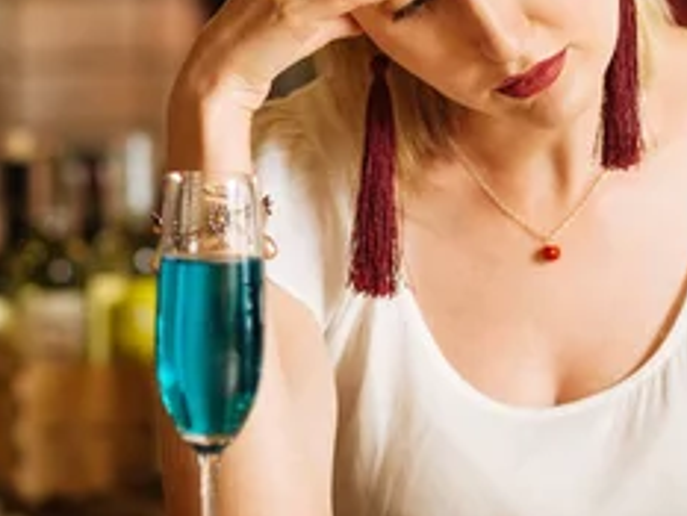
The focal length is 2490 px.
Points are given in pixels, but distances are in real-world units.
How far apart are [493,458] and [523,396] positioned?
0.06 meters

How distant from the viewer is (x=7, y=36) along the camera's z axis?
3818mm

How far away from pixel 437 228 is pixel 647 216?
0.15 m

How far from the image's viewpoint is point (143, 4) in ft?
12.7

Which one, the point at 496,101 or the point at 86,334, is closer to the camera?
the point at 496,101

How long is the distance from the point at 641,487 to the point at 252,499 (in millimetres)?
309

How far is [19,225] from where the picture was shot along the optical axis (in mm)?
3029

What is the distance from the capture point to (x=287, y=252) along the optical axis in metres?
1.76

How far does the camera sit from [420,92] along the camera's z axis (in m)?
1.82

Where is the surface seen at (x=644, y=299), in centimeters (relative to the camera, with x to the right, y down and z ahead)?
(22, 3, 180)

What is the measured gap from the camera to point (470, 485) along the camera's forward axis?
173cm

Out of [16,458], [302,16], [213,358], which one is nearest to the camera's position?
[213,358]

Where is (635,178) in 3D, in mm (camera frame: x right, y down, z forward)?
(215, -59, 1835)

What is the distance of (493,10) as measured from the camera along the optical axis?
1571 mm

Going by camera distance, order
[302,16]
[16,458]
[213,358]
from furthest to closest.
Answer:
[16,458] → [302,16] → [213,358]

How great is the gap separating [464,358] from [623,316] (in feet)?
0.40

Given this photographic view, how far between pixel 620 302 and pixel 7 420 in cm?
121

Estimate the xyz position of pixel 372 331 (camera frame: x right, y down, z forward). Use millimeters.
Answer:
(21, 52, 1768)

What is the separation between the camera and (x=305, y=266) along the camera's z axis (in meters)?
1.77

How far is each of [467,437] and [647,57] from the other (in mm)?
314

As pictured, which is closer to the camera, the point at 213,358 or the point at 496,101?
the point at 213,358

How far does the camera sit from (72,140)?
385 centimetres

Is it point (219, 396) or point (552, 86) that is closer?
point (219, 396)
